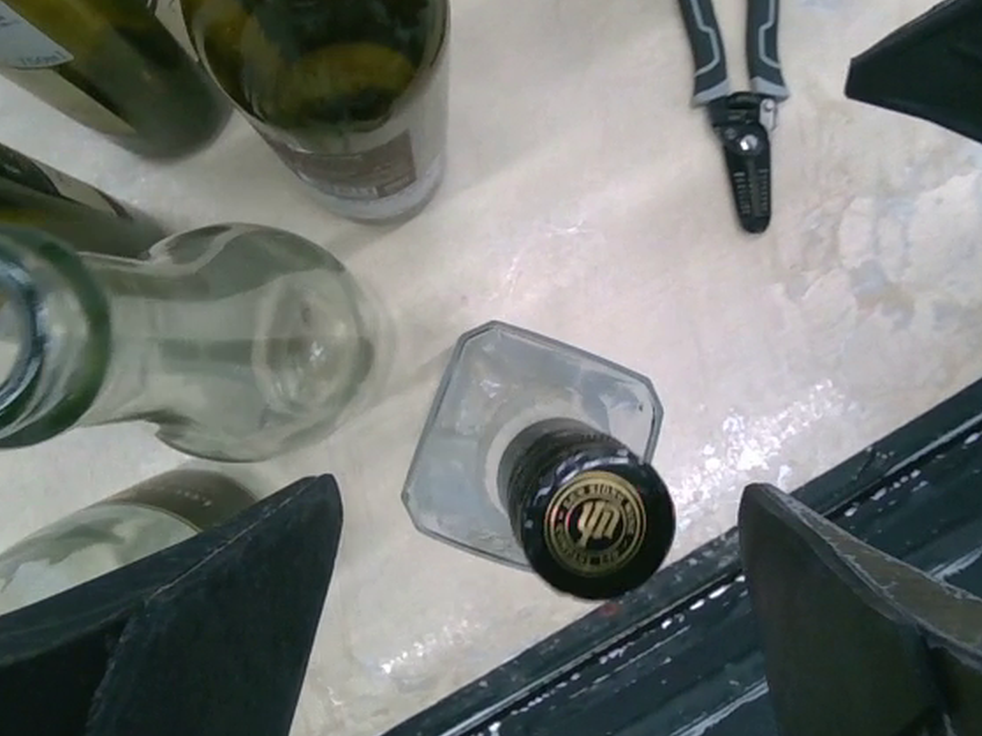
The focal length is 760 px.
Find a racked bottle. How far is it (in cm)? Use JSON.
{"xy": [315, 16], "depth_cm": 18.9}
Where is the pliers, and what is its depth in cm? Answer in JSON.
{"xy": [740, 110], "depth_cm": 42.4}
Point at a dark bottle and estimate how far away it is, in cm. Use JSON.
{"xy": [55, 7], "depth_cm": 22.7}
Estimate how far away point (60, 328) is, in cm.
10.2
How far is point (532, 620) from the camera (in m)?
0.416
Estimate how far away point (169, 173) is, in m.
0.377
